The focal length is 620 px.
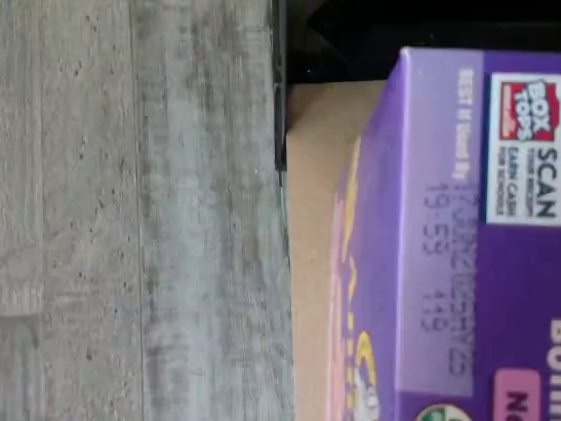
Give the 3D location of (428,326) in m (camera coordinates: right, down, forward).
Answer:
(0.024, 0.019, 0.101)

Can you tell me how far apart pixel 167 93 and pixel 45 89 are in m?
0.074

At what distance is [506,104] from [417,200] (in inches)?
0.86

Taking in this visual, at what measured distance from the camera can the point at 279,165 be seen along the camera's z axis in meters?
0.372

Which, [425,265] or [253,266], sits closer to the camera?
[425,265]

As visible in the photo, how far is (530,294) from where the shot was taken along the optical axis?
0.101 m

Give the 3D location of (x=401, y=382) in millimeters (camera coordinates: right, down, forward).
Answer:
(20, 28, 101)

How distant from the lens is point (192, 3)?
39.1 cm

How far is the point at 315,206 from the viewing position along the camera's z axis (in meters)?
0.305

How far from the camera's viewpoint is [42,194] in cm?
37.8

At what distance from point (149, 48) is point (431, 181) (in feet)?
1.044

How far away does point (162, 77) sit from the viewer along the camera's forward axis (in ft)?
1.268

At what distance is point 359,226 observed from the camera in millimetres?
163

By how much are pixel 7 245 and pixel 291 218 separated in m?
0.184

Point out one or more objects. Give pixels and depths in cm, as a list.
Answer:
- bottom shelf (313, 224): 30.5 cm
- purple box (480, 266): 10.1 cm

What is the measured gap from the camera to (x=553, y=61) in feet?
0.345

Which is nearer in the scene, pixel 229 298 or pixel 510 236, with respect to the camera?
pixel 510 236

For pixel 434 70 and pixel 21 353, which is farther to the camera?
pixel 21 353
